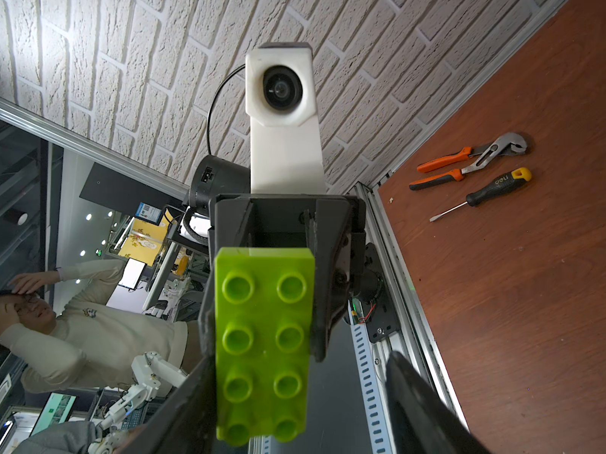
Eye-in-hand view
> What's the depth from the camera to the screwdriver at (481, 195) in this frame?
40.9 cm
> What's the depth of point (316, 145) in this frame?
17.4 cm
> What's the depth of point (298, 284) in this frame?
8.6 cm
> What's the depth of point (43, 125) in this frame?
60.2 cm
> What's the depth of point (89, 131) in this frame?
62.4 cm
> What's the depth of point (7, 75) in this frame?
54.6 cm
